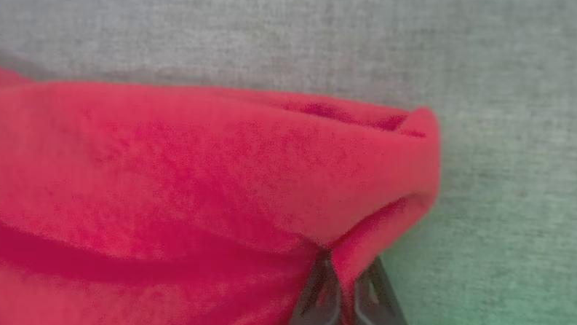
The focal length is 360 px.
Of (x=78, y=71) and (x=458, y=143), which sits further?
(x=78, y=71)

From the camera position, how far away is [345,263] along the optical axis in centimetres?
8.1

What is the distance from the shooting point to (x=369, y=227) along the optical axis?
84mm

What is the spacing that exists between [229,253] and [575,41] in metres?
0.107

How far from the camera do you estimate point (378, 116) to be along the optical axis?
0.300ft

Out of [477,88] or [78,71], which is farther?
[78,71]

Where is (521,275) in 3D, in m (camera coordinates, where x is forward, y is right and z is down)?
(0.083, 0.061, 0.029)

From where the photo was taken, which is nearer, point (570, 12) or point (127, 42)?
point (570, 12)

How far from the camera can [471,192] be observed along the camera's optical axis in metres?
0.089

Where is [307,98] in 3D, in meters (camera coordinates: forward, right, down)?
(0.096, 0.005, -0.017)

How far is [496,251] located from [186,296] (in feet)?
0.281

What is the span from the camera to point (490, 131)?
89mm

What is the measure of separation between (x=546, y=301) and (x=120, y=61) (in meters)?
0.144

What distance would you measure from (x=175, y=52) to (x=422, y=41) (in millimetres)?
74

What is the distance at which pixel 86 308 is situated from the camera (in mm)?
107

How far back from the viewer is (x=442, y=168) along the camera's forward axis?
3.60 inches

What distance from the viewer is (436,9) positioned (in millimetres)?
96

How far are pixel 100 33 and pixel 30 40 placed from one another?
1.13 inches

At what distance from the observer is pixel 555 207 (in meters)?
0.082

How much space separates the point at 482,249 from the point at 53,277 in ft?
0.403

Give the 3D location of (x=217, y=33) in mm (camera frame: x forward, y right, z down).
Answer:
(115, -21, -39)
